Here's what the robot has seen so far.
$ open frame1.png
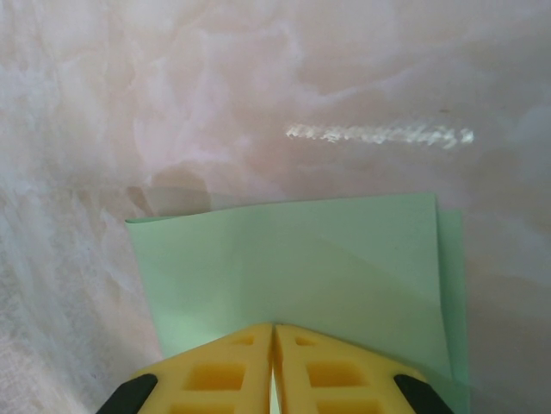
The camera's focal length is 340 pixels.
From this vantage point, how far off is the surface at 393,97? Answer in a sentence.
The surface at 393,97 appears at a camera distance of 6.1 cm.
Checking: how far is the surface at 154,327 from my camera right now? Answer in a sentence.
The surface at 154,327 lies at roughly 12.4 cm from the camera.
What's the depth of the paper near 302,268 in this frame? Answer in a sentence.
Relative to the camera, the paper near 302,268 sits at a depth of 8.0 cm.
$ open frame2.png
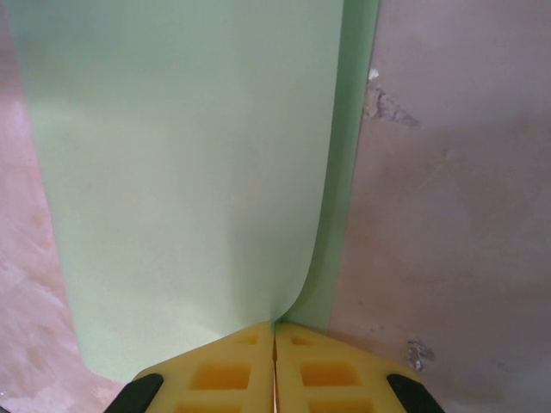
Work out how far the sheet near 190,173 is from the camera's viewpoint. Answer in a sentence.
From where the picture was taken, the sheet near 190,173 is about 8.3 cm away.
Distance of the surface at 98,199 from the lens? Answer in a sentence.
The distance from the camera to the surface at 98,199 is 10.0 cm.
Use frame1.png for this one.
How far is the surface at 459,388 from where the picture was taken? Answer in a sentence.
The surface at 459,388 has a depth from the camera of 6.7 cm.
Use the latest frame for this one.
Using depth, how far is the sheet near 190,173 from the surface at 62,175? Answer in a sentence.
The actual distance between the sheet near 190,173 and the surface at 62,175 is close to 4.9 cm.
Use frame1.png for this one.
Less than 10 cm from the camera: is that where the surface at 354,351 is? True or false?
True.
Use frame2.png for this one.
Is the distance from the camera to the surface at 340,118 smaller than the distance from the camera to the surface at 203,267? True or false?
True.
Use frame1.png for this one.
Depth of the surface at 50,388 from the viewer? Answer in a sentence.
Looking through the camera, the surface at 50,388 is about 22.5 cm away.
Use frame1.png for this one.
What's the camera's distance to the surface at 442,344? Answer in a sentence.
The depth of the surface at 442,344 is 6.6 cm.
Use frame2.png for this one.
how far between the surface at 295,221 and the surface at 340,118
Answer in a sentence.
The Euclidean distance from the surface at 295,221 to the surface at 340,118 measures 2.5 cm.
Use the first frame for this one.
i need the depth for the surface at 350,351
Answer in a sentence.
Seen from the camera, the surface at 350,351 lies at a depth of 7.3 cm.
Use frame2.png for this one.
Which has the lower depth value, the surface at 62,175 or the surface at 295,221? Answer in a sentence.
The nearer to the camera, of the surface at 62,175 and the surface at 295,221, is the surface at 295,221.
